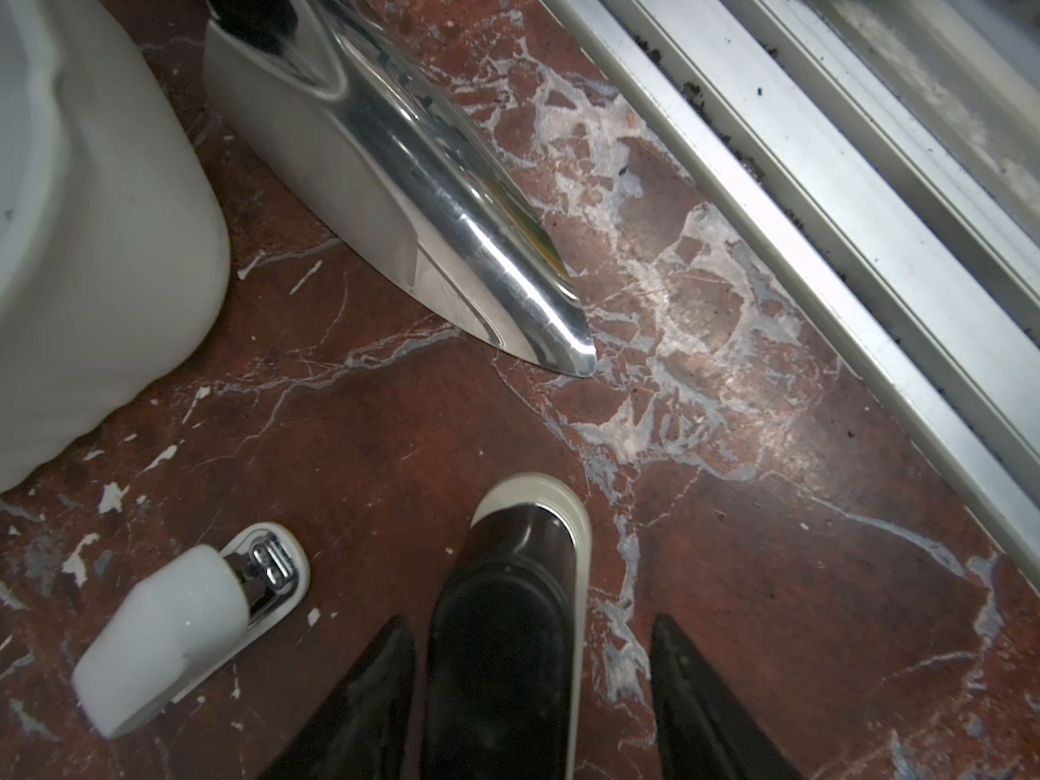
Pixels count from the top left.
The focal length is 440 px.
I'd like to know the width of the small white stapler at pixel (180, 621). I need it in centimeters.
about 2.9cm

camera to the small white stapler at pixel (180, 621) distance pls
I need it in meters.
about 0.107m

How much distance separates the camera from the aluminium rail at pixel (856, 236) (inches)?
about 5.4in

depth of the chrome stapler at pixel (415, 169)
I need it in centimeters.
about 13.8cm

